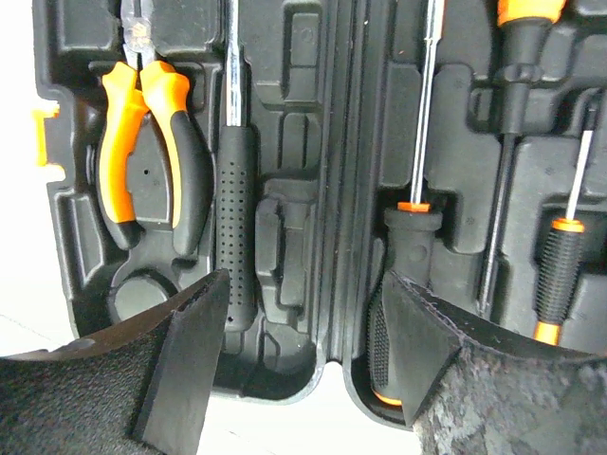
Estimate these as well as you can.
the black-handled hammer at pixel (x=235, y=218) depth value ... 178 mm
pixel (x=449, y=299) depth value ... 168 mm
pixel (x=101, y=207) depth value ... 191 mm
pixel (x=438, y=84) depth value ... 152 mm
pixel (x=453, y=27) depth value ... 149 mm
